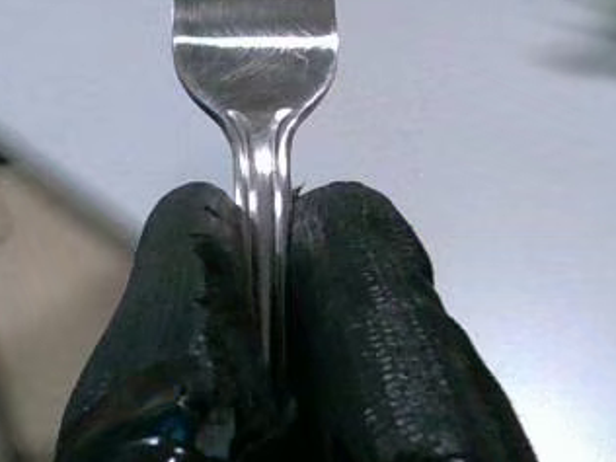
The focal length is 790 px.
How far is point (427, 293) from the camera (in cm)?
7.0
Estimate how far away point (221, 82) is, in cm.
11.4
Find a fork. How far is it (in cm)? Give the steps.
Pixel: (254, 20)
Opposite edges: (174, 59), (336, 59)
Size in the image = 336 − 174 = 162 px
Real size ≈ 2.4 cm
Depth = focal length × real size / size in the image = 790 × 2.4 / 162 = 11.7 cm
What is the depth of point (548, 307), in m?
0.267
